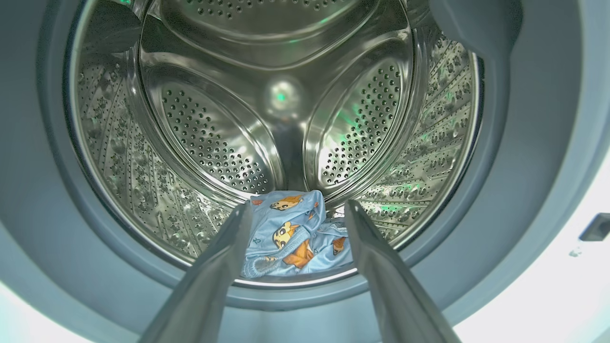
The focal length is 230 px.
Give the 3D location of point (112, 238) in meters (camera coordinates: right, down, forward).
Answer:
(-0.136, 0.048, 0.161)

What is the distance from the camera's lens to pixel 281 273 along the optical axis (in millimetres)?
262

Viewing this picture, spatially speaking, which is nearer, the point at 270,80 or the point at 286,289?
the point at 286,289

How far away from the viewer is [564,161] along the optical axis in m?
0.110

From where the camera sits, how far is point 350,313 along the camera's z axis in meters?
0.208

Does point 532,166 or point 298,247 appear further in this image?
point 298,247

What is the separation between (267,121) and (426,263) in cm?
31.8

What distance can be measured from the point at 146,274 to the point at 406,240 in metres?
0.218

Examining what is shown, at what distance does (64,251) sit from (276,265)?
18.3 centimetres

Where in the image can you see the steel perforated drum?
(209, 138)

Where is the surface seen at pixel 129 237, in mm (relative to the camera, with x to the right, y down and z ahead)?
(-136, 51, 178)

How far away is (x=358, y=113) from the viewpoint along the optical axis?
16.55 inches

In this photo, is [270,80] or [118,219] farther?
[270,80]

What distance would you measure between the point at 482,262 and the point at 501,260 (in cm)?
1.3

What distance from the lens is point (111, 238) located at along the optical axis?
0.160 metres

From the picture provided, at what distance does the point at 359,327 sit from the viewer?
193 mm

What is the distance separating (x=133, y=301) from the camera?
15.5 cm

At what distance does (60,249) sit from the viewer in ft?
0.400
